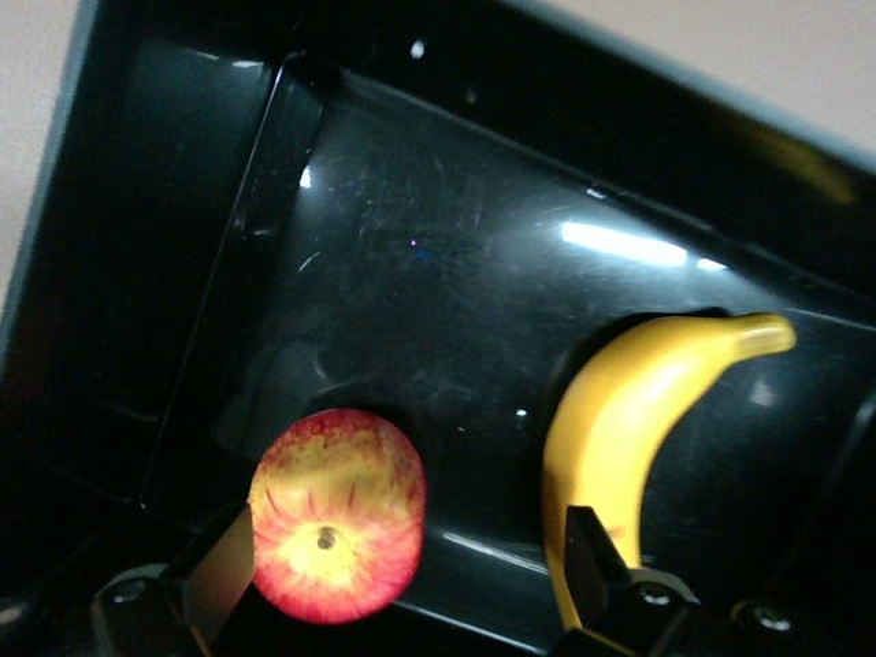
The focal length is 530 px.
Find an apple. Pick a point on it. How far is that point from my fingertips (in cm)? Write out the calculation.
Where the fingertips would meet: at (409, 534), depth: about 16.4 cm
Apple: at (338, 485), depth: about 17.9 cm
Forward = object depth - fingertip depth = 17.9 - 16.4 = 1.5 cm
Right of the fingertips: about -2.5 cm
Down from the fingertips: about -1.1 cm
Total distance = sqrt(forward^2 + right^2 + down^2) = sqrt(1.5^2 + (-2.5)^2 + (-1.1)^2) = 3.1 cm
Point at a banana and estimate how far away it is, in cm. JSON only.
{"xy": [631, 393], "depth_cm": 20.0}
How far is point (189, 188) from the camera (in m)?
0.19
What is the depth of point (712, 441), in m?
0.24
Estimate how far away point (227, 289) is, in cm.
23.0
